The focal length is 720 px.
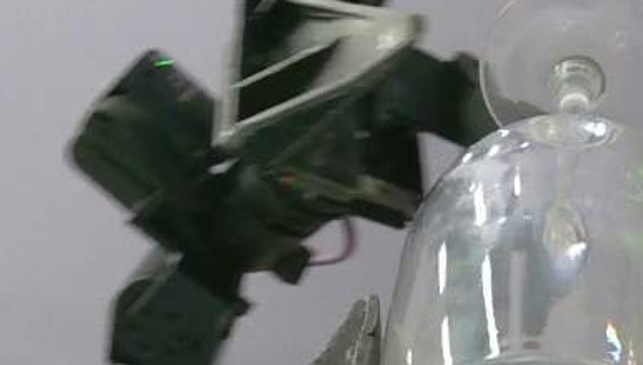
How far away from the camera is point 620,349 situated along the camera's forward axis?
0.096 m

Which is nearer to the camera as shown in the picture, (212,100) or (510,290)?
(510,290)

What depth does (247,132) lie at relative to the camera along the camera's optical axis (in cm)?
26.2

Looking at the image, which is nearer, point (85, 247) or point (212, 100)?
point (212, 100)

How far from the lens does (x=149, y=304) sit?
1.284ft

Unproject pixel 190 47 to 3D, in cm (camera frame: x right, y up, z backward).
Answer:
(-11.8, 12.5, -71.3)

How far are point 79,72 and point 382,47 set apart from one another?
0.552 m

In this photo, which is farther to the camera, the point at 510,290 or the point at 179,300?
the point at 179,300

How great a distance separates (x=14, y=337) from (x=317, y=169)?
626mm

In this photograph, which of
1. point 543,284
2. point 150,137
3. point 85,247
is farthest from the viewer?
point 85,247

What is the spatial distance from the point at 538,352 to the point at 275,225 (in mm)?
271

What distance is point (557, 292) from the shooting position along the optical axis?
104mm

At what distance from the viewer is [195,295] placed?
1.267 ft

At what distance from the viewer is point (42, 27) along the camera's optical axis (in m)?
0.721

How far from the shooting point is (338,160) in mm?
292

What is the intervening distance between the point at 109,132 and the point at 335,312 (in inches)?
17.45

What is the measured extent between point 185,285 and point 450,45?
40.5 cm

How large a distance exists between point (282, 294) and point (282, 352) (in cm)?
6.7

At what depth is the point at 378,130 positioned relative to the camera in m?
0.331

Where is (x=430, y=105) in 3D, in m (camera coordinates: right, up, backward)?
(0.052, 0.036, -0.343)

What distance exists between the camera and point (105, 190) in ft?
1.274

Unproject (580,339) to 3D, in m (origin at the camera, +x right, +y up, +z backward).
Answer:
(0.036, -0.022, -0.097)

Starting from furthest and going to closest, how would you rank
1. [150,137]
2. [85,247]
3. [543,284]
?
[85,247] → [150,137] → [543,284]
